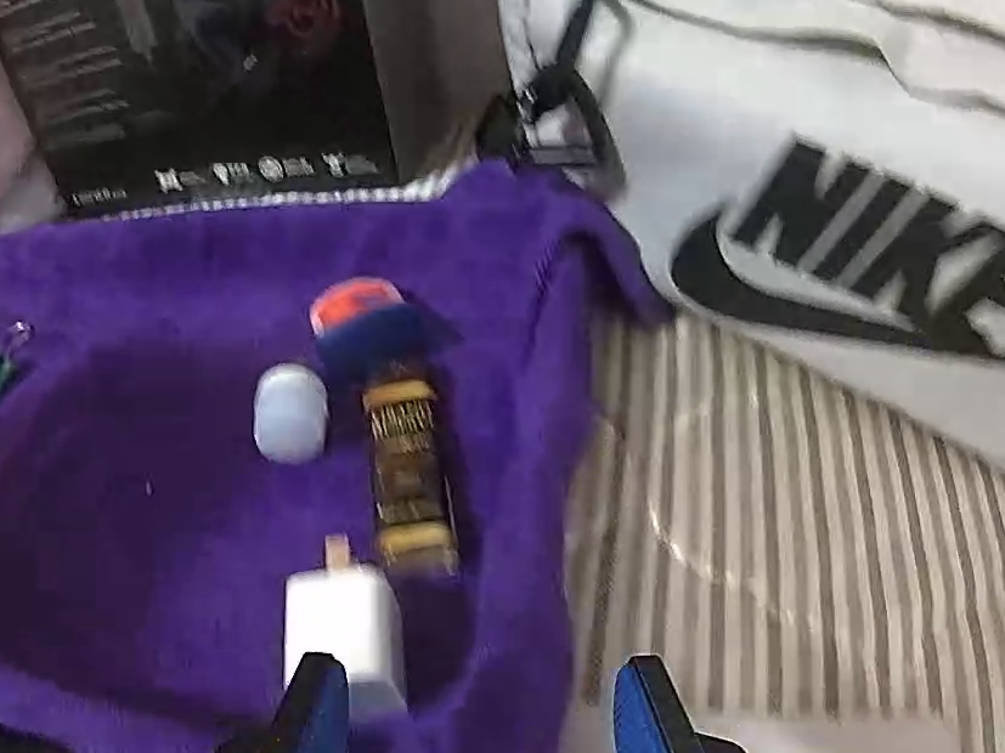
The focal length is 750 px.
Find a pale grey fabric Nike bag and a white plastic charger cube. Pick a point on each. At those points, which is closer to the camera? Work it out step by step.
Pale grey fabric Nike bag: pixel (952, 142), depth ≈ 15.0 cm
White plastic charger cube: pixel (343, 629), depth ≈ 17.1 cm
Depths: 15.0 < 17.1
Closer to the camera: pale grey fabric Nike bag
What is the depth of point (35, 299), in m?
0.313
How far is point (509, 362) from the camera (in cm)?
24.8
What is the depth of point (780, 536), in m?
0.208
